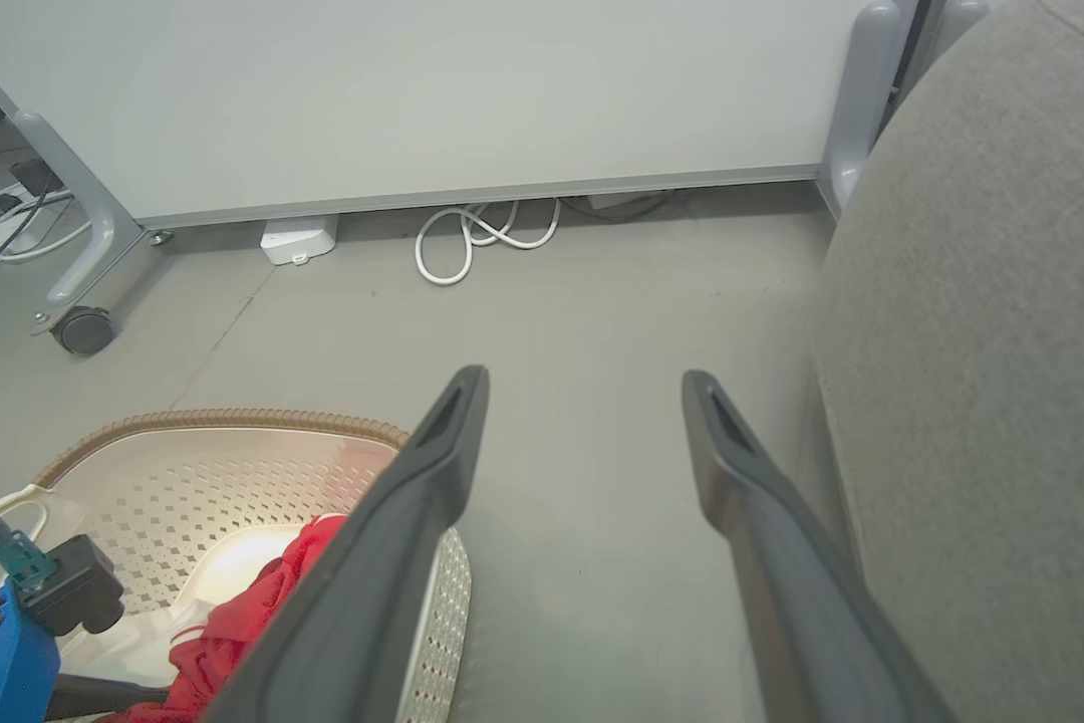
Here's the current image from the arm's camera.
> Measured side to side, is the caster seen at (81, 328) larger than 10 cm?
no
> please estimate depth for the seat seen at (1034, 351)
14.1 cm
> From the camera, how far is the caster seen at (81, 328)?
60.0 cm
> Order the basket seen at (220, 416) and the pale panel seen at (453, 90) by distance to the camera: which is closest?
the basket
